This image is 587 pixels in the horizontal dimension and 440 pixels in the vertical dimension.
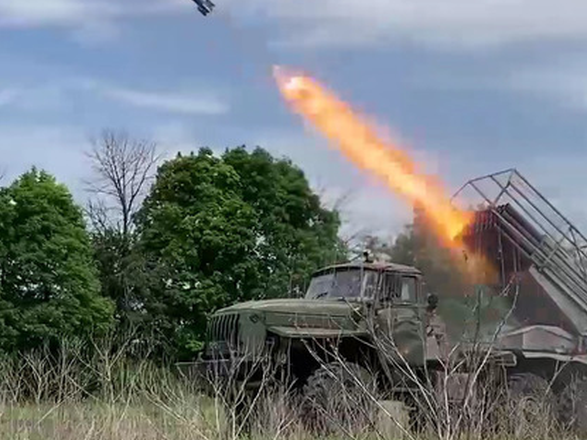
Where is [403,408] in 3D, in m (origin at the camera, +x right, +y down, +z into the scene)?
(1.24, 2.12, 12.68)

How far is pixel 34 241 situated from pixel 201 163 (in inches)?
259

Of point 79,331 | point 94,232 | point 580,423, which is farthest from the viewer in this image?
point 94,232

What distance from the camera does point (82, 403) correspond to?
11145 millimetres

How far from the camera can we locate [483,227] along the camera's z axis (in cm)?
1691

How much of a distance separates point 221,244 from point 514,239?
813 inches

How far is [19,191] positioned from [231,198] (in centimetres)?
677

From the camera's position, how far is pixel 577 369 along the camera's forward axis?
1657 cm

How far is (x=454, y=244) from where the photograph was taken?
17.2m

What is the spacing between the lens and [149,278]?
3652 cm

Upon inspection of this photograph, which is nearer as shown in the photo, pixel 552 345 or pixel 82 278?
pixel 552 345

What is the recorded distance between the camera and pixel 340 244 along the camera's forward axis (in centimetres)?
3691

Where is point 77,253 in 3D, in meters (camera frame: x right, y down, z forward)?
(-6.76, 1.07, 35.98)

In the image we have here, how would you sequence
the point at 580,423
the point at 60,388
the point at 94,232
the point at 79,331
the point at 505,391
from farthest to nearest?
the point at 94,232
the point at 79,331
the point at 580,423
the point at 505,391
the point at 60,388

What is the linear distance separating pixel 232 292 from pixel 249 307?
20.6 metres

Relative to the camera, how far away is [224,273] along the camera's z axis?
36.6 m

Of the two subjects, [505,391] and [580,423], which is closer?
[505,391]

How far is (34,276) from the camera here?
113 feet

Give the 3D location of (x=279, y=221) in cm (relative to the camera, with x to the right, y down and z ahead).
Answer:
(-46, 5, 3783)

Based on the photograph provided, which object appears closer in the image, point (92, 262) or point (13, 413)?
point (13, 413)

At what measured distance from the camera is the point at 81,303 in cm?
3479

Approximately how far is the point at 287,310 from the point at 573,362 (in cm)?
444

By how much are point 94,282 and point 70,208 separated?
9.24 ft
